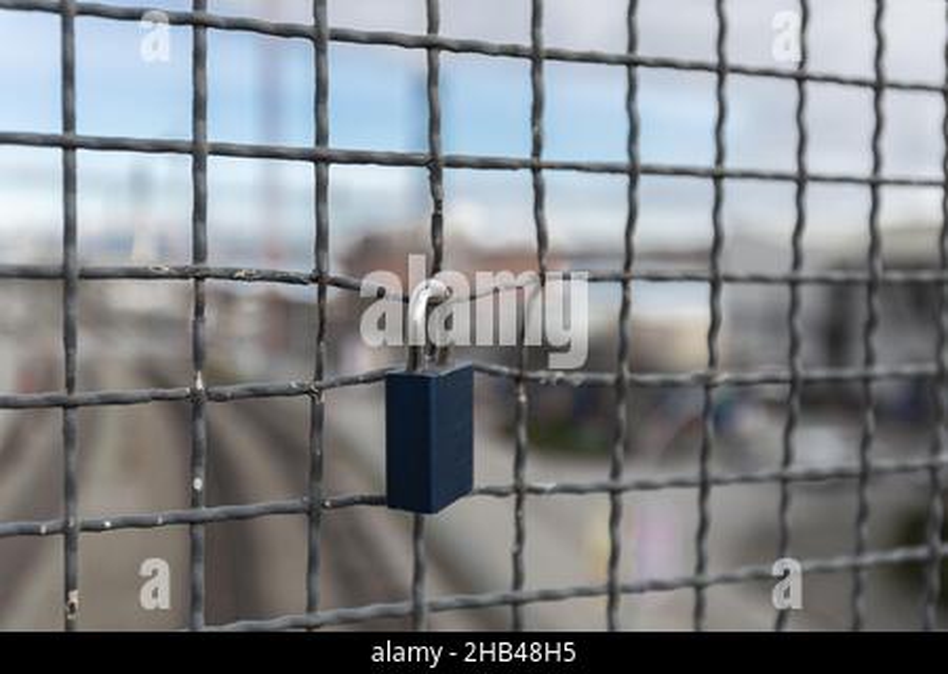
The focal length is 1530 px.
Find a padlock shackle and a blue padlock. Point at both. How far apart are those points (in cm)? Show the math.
Padlock shackle: pixel (420, 316), depth ≈ 48.2 cm
Blue padlock: pixel (428, 420), depth ≈ 47.3 cm
Gap across the image ≈ 3.2 cm
Depth gap = 48.2 - 47.3 = 0.9 cm
Total distance = √(gap across the image² + depth gap²) = √(3.2² + 0.9²) = 3.3 cm
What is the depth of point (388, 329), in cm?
50.2
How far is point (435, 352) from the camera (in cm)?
49.6
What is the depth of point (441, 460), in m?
0.48
